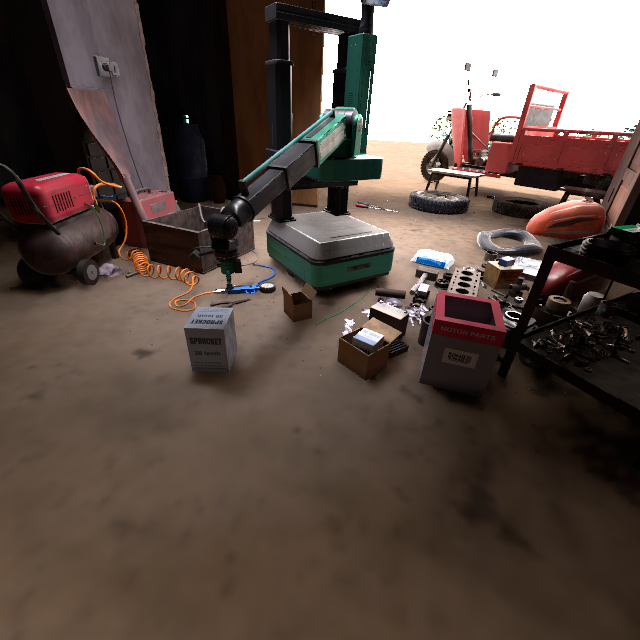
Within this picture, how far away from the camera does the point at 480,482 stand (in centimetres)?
80.8

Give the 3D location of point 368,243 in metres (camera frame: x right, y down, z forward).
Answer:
(0.230, -0.362, 1.612)

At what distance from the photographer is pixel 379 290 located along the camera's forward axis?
5.266 feet

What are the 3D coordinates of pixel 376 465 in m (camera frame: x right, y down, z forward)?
(0.139, 0.357, 0.836)

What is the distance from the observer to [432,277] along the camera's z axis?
1.786 metres

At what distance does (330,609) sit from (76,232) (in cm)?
173.7

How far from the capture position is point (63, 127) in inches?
67.92

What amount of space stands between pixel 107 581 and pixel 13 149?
3.813 metres

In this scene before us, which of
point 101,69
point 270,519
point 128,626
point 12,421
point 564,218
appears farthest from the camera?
point 564,218

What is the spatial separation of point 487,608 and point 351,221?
159.9cm

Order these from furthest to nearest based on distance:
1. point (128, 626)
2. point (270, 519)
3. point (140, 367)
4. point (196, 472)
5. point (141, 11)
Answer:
point (141, 11), point (140, 367), point (196, 472), point (270, 519), point (128, 626)

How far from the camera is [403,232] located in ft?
8.371

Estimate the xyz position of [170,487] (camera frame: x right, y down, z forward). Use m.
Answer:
(-0.337, 0.377, 0.767)

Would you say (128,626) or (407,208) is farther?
(407,208)

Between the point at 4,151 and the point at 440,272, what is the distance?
369.1 cm

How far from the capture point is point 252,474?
2.631ft

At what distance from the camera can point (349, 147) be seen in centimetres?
148.4

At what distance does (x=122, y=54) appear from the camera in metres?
1.863

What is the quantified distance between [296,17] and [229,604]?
1.880m

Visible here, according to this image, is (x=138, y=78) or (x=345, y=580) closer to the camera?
(x=345, y=580)

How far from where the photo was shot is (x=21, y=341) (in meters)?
1.208

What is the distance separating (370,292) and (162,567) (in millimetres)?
1301

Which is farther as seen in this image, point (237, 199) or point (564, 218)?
point (564, 218)
